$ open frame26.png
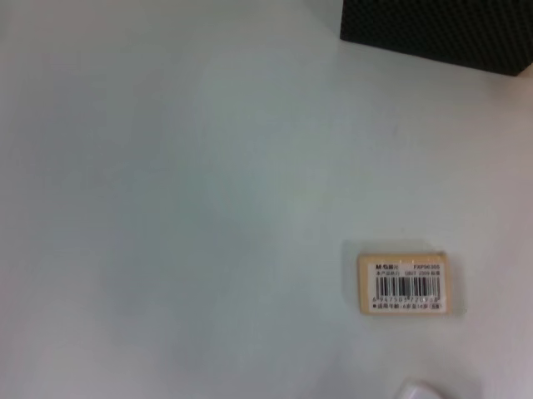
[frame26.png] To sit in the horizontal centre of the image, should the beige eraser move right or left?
left
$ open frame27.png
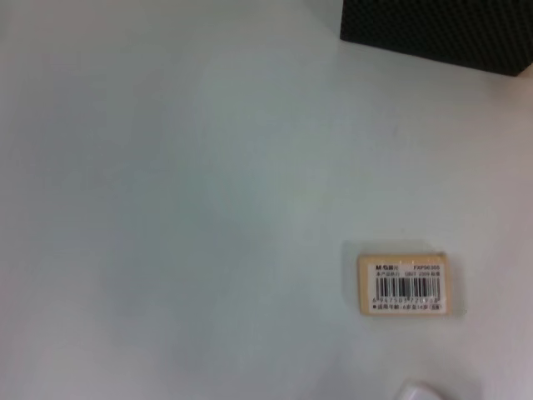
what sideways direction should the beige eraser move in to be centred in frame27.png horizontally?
left
